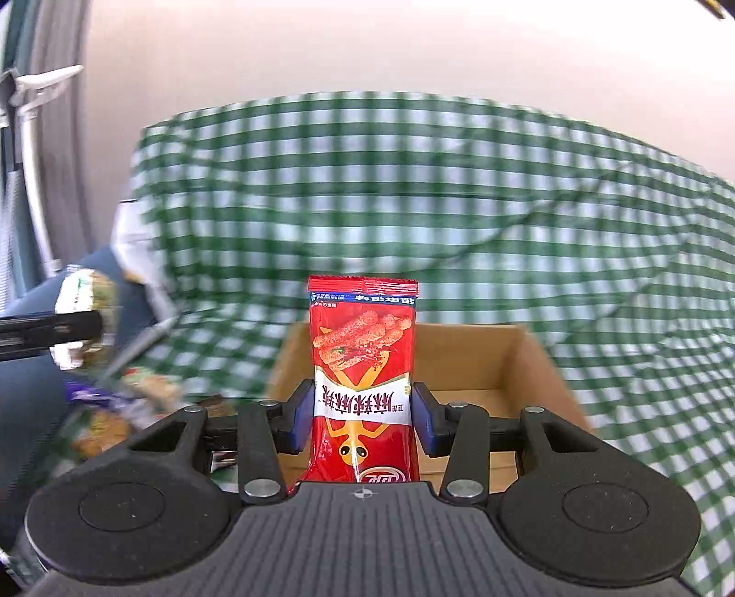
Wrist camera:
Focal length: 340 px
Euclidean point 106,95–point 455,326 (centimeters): 111.4
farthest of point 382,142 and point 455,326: point 382,142
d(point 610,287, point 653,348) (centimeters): 18.9
